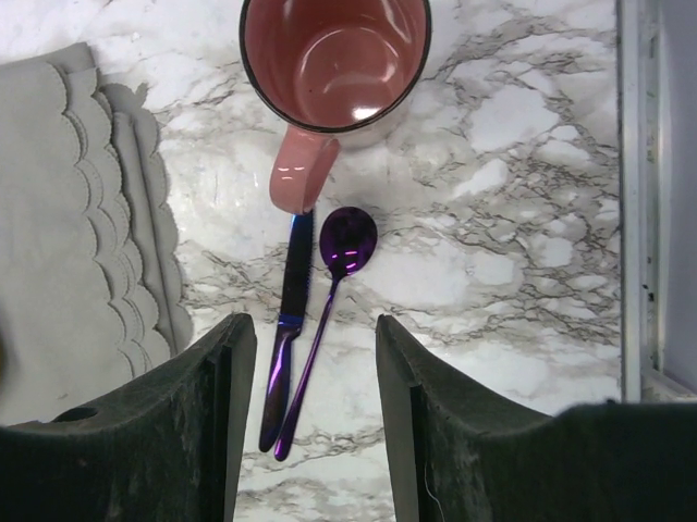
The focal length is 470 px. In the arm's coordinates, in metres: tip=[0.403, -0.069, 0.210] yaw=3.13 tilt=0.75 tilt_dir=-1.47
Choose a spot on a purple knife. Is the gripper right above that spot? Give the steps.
Purple knife: pixel (297, 274)
Spot straight below the gripper: (352, 258)
Offset right in the image ≈ -0.041 m
Offset up in the image ≈ -0.014 m
Image right, in the arm's axes = (cos(yaw), sin(yaw)) = (cos(3.13), sin(3.13)) = (-1.000, 0.012)
Image up, in the arm's axes = (-sin(yaw), cos(yaw)) = (-0.012, -1.000)
Move = offset right × image right + offset up × image up = -0.041 × (-1.000, 0.012) + (-0.014) × (-0.012, -1.000) = (0.041, 0.014) m
Target = tip + move = (0.403, -0.069) + (0.041, 0.014) = (0.444, -0.055) m
Distance to move = √(0.041² + 0.014²) = 0.043 m
Lined up (within 0.02 m)? 0.043 ≥ 0.02, so no
